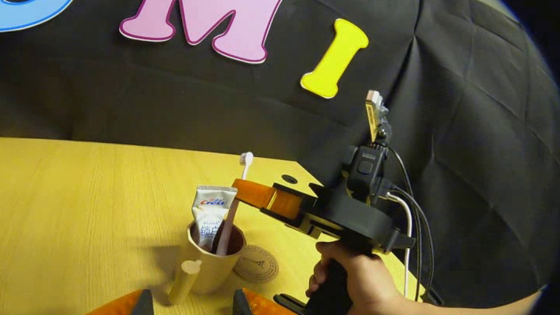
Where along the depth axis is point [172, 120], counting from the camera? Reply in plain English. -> I'd estimate 58.6 centimetres.
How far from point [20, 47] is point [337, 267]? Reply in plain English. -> About 69.5 centimetres, straight-line.
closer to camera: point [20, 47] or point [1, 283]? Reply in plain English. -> Point [1, 283] sits closer.
